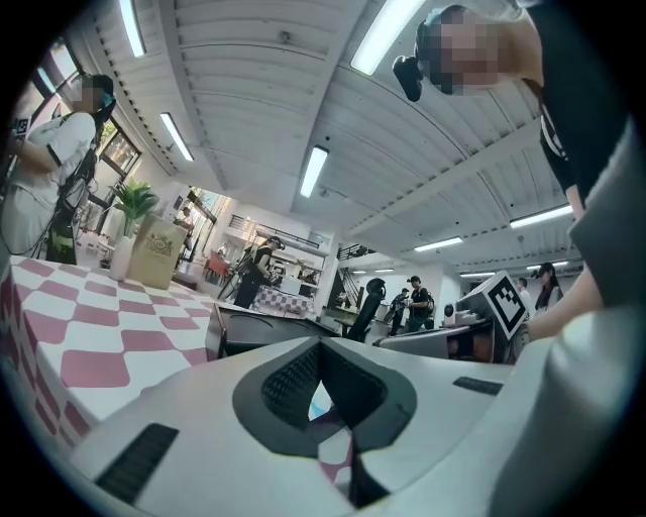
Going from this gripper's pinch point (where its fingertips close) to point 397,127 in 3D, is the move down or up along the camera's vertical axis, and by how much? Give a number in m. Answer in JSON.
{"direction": "up", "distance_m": 1.614}

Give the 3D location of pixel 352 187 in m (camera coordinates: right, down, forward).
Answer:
(0.563, -1.347, 2.753)

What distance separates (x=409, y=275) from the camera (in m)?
5.15

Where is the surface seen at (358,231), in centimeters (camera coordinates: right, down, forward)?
(96.6, -70.0, 407.3)

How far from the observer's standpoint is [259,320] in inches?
11.69

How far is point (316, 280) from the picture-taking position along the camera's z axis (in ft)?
13.21

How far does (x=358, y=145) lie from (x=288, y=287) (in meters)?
2.26

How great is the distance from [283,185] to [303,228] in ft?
5.06

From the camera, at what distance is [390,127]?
1429 mm

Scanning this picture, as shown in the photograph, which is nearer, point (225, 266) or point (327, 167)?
point (327, 167)

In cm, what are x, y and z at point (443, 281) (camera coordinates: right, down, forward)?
(409.7, 81.8, 439.3)

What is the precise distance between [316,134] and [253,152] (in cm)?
128.0

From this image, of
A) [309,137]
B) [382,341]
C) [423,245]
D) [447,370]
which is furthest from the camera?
[423,245]

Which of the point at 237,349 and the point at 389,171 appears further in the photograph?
the point at 389,171

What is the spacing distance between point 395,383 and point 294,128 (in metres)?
2.55

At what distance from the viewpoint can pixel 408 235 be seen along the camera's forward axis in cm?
380.6

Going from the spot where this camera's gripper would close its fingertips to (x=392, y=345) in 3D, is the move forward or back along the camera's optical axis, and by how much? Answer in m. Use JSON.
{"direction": "forward", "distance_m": 0.041}

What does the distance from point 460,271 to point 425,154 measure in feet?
16.51

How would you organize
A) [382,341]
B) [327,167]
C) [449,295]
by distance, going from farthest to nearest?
[449,295] > [327,167] > [382,341]

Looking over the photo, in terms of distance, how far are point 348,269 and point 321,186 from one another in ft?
9.29

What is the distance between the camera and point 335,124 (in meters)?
1.59

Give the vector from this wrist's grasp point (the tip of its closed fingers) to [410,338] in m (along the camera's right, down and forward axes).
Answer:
(0.087, 0.036, 0.033)

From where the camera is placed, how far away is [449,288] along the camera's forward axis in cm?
445.5

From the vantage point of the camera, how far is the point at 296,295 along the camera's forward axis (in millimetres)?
2180

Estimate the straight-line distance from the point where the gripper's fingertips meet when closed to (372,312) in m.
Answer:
1.38

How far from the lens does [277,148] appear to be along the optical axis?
2.15m

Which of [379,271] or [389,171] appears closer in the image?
[389,171]
